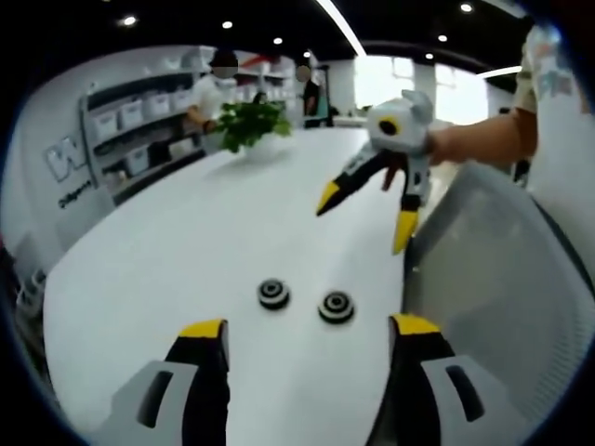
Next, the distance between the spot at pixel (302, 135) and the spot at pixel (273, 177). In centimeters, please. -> My estimate is 93.2 cm.
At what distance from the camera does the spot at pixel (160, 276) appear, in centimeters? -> Depth: 30.1 cm.
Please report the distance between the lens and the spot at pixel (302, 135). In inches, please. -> About 55.5 in.
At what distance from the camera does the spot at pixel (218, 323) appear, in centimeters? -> Maybe 9.3 cm.
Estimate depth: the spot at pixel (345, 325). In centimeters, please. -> Approximately 21.7 cm.
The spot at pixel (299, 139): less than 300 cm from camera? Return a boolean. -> True
